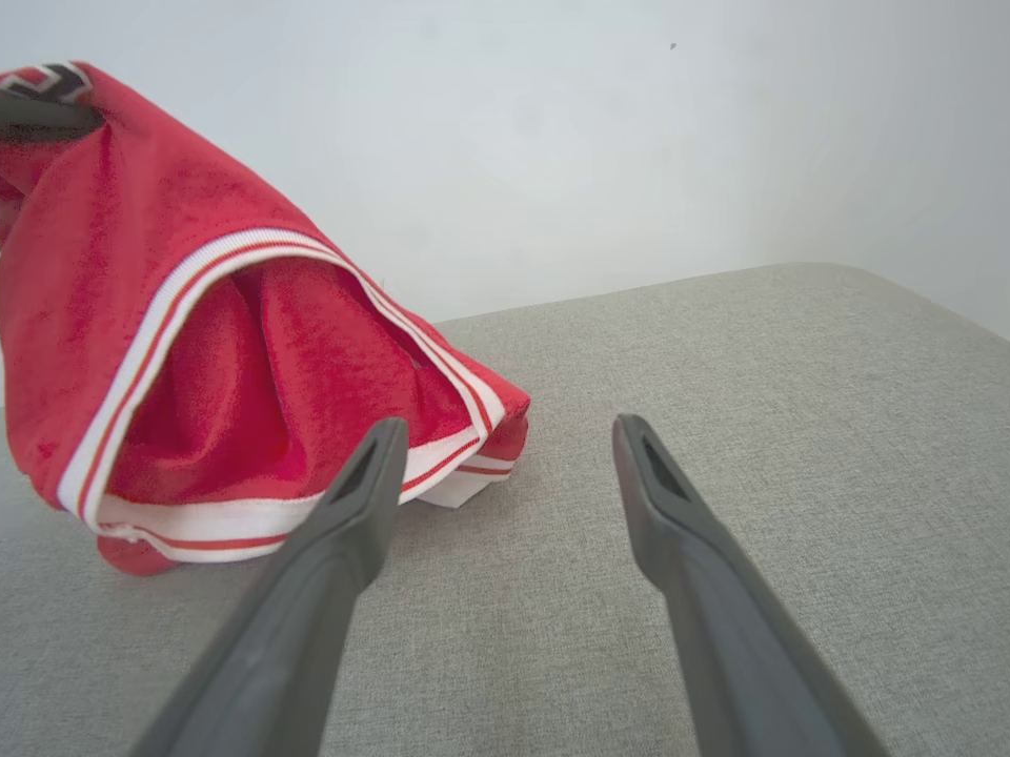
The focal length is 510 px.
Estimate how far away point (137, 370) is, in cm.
17.6
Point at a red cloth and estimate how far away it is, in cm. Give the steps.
Pixel: (216, 353)
Edges: (60, 507), (300, 212)
Size in the image = √((300 - 60)² + (507 - 212)²) = 380 px
Real size ≈ 13.3 cm
Depth = focal length × real size / size in the image = 510 × 13.3 / 380 = 17.9 cm
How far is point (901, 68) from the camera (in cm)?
56.2
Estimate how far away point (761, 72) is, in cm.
56.0
